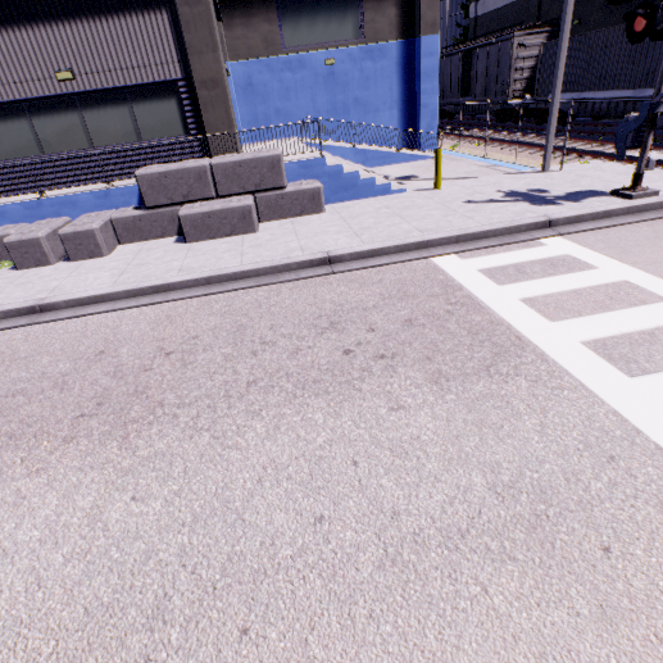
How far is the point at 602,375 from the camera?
4.88 metres

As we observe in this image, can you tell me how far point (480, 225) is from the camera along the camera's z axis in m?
9.44

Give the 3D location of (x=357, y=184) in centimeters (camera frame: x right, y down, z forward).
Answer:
(78, -461, 1284)

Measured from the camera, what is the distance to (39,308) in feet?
26.7

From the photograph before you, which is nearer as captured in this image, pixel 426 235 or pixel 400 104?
pixel 426 235

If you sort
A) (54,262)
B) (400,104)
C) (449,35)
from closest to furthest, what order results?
(54,262)
(400,104)
(449,35)

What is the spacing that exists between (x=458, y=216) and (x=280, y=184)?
193 inches

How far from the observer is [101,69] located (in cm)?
1167

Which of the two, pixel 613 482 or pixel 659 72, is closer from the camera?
pixel 613 482

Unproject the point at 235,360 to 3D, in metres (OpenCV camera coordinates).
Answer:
(-1.42, 0.43, 5.96)

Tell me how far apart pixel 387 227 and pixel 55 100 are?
10655mm

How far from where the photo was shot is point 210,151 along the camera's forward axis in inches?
465

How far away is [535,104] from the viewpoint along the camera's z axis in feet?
76.0

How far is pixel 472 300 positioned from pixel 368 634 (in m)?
5.21

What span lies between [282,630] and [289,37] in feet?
74.4

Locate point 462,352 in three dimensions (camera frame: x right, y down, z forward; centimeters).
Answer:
(175, 27, 557)

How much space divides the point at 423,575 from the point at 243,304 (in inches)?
222

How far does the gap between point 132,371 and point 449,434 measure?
179 inches

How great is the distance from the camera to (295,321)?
22.5 ft

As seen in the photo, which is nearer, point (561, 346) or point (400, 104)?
point (561, 346)

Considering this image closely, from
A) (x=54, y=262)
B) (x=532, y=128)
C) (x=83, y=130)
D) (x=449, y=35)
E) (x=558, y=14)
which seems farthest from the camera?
(x=449, y=35)

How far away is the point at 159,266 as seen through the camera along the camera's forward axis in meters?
9.39

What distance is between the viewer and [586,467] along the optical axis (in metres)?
3.78
